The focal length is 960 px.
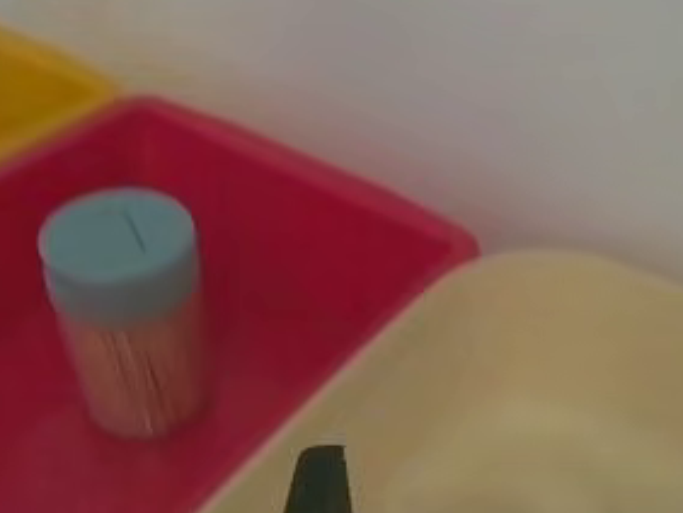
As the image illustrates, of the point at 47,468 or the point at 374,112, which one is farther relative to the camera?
the point at 374,112

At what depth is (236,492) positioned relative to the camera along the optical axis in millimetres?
265

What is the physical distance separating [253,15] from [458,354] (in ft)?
0.666

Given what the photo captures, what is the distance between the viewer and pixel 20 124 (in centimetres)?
48.2

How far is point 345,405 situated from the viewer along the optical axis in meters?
0.302

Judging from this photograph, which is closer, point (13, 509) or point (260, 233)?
point (13, 509)

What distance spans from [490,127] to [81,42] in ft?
0.819

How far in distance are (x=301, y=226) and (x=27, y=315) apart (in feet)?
0.398

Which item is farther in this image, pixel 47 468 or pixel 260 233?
pixel 260 233

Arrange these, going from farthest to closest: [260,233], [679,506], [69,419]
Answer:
[260,233], [69,419], [679,506]

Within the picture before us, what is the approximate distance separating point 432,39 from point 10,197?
0.179 metres

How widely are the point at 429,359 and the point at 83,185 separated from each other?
17.4 cm

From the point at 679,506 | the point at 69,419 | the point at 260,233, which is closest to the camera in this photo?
the point at 679,506

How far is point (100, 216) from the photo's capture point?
0.343 metres

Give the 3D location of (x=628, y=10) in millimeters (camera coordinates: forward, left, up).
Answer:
(343, -106, 92)

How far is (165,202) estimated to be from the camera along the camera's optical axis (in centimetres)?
34.9

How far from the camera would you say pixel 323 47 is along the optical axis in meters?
0.442

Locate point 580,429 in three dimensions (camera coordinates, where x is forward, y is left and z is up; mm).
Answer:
(372, -95, -69)

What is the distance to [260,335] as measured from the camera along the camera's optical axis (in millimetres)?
415

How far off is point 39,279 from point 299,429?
18.3 centimetres

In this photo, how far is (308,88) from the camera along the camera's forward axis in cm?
46.1

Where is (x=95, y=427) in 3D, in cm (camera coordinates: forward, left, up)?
(37.9, 9.0, -6.4)

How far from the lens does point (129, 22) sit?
512mm
